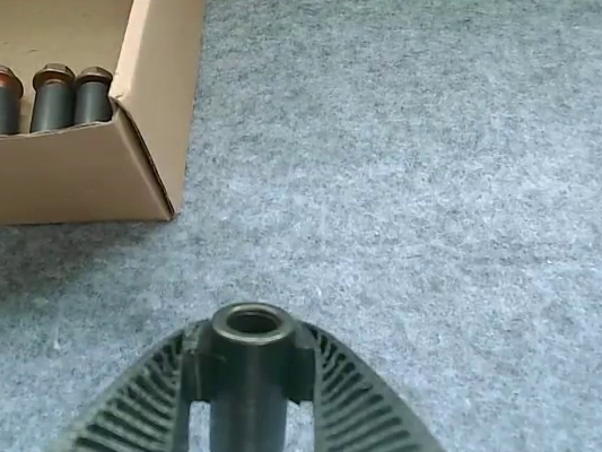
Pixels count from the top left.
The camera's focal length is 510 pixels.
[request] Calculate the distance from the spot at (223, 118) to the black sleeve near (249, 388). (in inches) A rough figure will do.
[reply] About 6 inches.
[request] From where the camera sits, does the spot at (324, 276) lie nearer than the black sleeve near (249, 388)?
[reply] Nope.
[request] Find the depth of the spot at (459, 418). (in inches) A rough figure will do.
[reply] That's 7 inches.
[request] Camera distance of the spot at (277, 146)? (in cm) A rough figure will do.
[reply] 23 centimeters or so.
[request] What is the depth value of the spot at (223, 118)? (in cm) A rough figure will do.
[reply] The camera is 24 centimeters from the spot at (223, 118).
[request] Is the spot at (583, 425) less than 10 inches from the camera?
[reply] Yep.
